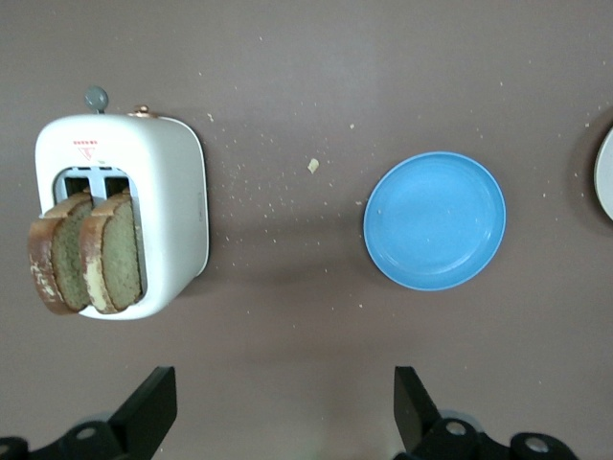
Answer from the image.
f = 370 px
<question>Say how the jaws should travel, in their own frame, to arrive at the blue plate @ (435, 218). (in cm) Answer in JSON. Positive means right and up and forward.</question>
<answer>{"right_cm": 19.1, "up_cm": 5.2, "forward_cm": 37.7}</answer>
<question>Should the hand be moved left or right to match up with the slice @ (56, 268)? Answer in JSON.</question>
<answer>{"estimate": "left"}</answer>
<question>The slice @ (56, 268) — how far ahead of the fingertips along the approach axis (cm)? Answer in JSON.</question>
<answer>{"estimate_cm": 16.5}</answer>
